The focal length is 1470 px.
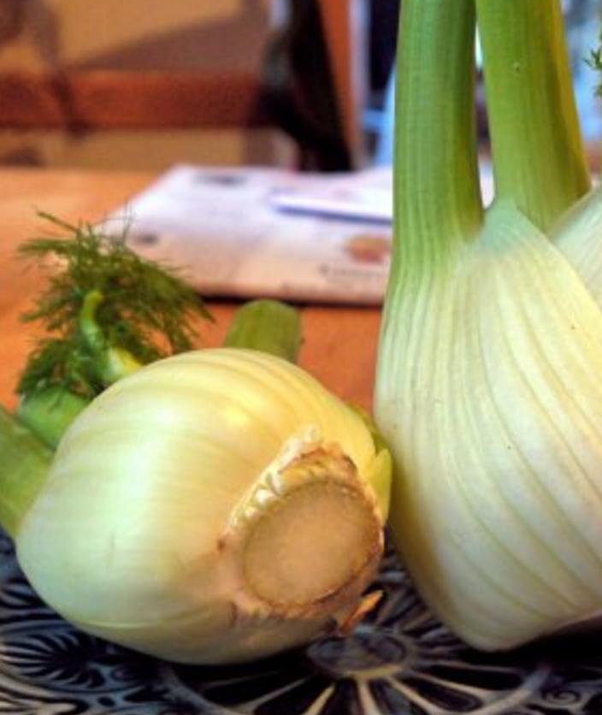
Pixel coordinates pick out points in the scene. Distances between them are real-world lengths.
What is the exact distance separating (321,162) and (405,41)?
735 millimetres

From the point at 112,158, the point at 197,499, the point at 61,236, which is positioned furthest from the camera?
the point at 112,158

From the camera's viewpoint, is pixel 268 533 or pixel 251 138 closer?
pixel 268 533

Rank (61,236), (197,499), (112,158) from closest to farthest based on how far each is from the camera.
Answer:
(197,499), (61,236), (112,158)

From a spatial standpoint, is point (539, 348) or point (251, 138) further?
point (251, 138)

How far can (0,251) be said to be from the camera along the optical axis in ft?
2.70

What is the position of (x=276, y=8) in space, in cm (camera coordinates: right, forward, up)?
(-3, 153, 37)

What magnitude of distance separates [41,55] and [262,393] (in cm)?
121

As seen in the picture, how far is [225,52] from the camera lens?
152cm

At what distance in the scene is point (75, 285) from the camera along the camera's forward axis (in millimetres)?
418

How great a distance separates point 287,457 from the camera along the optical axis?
1.04 feet

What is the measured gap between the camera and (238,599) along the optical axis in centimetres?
31

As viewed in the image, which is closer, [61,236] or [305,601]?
[305,601]

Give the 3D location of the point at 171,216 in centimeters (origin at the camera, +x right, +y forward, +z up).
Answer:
(-8, 85, 8)

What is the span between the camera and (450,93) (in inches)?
14.3

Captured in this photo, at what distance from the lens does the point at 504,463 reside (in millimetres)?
325

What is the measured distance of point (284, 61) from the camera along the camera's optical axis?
45.1 inches

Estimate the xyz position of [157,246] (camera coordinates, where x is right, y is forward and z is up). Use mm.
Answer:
(-77, 788, 59)

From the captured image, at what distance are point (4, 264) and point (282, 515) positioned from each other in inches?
19.9

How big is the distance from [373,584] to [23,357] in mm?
289

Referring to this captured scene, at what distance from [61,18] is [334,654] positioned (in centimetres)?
119

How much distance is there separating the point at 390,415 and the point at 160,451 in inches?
2.6

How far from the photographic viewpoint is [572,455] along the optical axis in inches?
12.6
